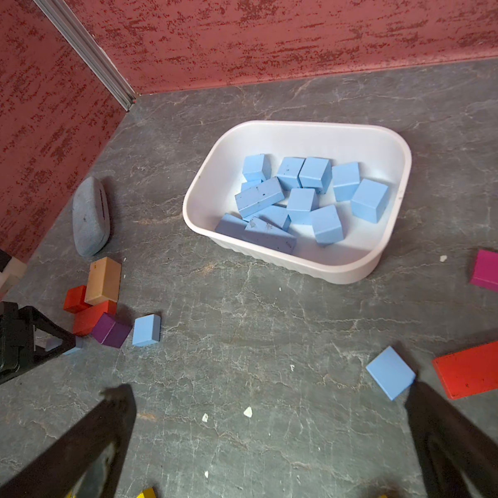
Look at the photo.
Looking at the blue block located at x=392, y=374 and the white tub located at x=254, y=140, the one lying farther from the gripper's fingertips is the white tub.
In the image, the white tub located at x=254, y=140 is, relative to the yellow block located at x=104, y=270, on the right.
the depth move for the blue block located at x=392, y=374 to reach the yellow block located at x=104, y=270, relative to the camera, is farther
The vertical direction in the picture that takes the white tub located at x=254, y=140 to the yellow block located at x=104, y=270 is down.
